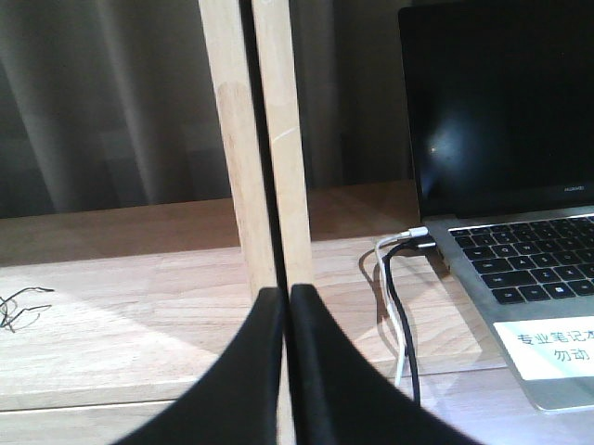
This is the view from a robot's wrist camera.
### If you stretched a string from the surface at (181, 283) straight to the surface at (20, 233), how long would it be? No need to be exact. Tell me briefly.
It comes to 11 in.

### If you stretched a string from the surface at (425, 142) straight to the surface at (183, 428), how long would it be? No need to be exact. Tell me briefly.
It comes to 17 in.

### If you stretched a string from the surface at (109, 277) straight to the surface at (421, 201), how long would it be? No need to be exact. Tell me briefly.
It comes to 13 in.

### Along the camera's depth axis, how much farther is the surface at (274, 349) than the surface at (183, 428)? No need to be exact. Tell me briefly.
1 in farther.

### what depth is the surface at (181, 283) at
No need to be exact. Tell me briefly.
Approximately 17 in.

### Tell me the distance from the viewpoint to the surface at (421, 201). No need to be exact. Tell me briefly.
The depth is 18 in.

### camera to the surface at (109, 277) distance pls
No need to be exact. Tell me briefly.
The depth is 18 in.

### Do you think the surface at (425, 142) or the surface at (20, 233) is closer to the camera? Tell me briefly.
It's the surface at (425, 142).

